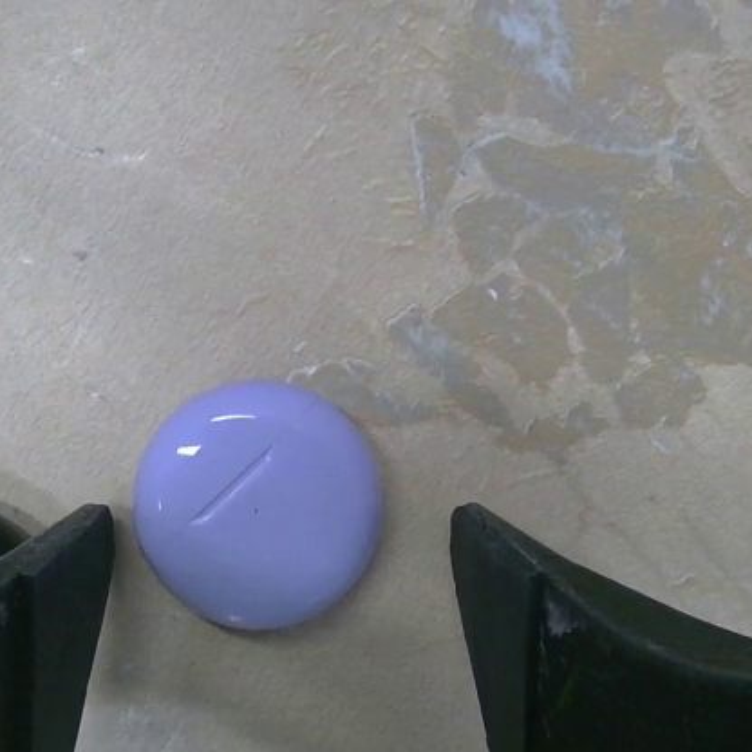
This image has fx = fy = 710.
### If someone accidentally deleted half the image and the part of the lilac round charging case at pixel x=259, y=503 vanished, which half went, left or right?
Left

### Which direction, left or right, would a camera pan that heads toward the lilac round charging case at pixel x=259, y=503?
Left

